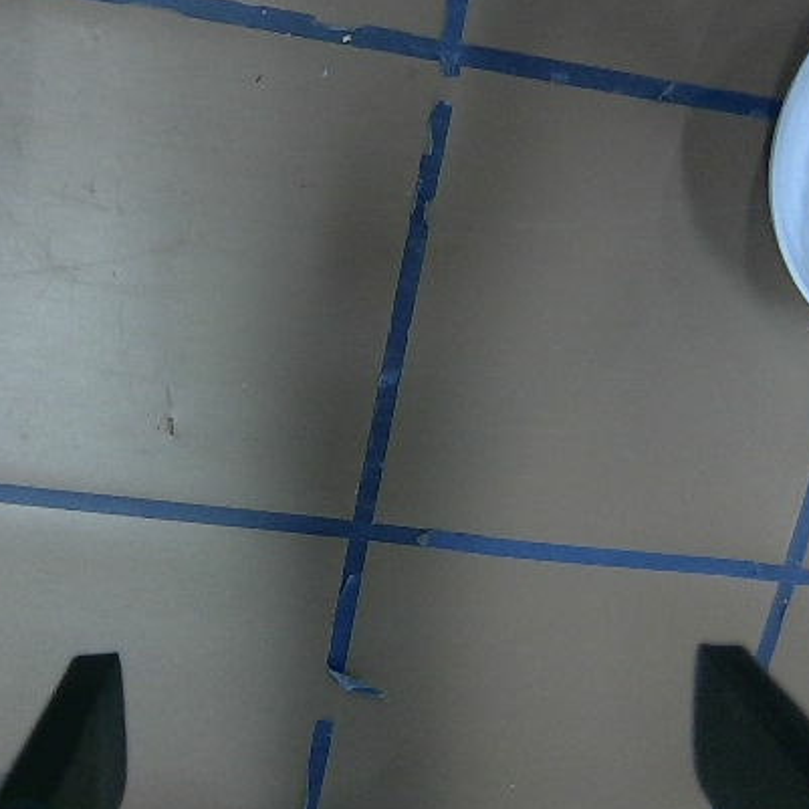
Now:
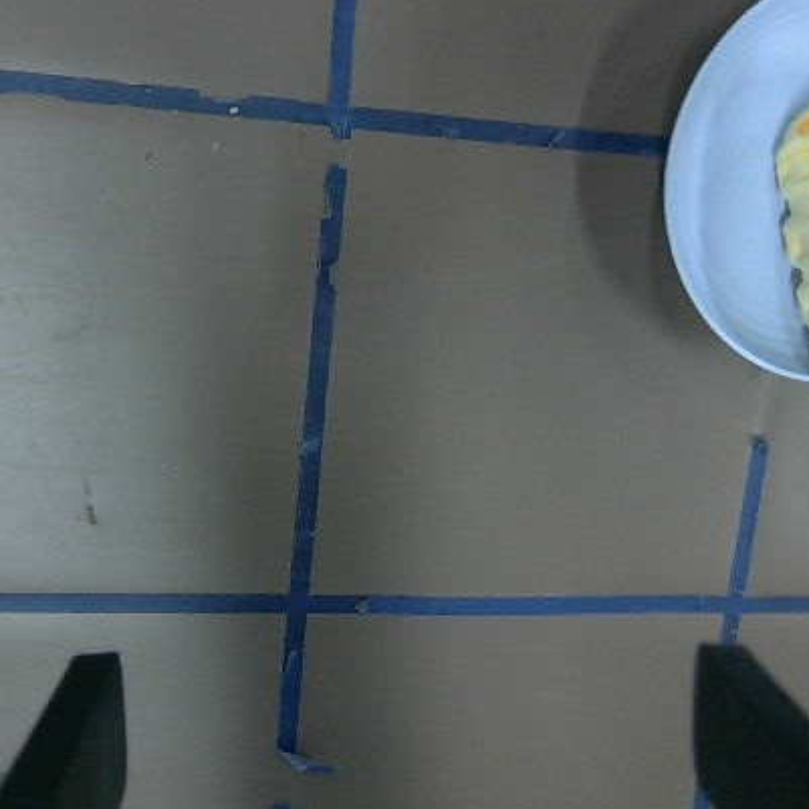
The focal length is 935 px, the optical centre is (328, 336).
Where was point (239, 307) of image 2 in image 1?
[332, 236]
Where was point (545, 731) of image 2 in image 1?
[589, 678]
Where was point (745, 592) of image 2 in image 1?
[802, 563]
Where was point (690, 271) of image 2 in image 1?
[789, 237]
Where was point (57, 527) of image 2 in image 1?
[138, 434]
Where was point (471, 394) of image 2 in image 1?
[551, 342]
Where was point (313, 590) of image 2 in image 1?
[377, 519]
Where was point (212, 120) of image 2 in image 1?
[325, 46]
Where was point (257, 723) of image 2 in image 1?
[311, 641]
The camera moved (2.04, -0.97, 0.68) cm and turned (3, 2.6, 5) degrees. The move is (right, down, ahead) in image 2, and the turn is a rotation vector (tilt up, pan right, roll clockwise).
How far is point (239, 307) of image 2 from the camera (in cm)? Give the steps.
In image 1: (332, 236)
Lens distortion: small
With the camera's turn undone = (332, 236) rotated by (-3, -2.6, -5) degrees = (283, 287)
Parallax in x = 283 − 239 = 44 px
Pixels from centre = 283 − 328 = -45 px
Depth = (focal length × move right − pixels from centre × move ahead) / parallax = (935 × 2.04 − (-45) × 0.68) / 44 = (1907.4 − (-30.6)) / 44 = 1938 / 44 = 44.0 cm
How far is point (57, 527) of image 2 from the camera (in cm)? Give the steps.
In image 1: (138, 434)
Lens distortion: small
With the camera's turn undone = (138, 434) rotated by (-3, -2.6, -5) degrees = (103, 503)
Parallax in x = 103 − 57 = 46 px
Pixels from centre = 103 − 328 = -225 px
Depth = (focal length × move right − pixels from centre × move ahead) / parallax = (935 × 2.04 − (-225) × 0.68) / 46 = (1907.4 − (-153)) / 46 = 2060.4 / 46 = 44.8 cm
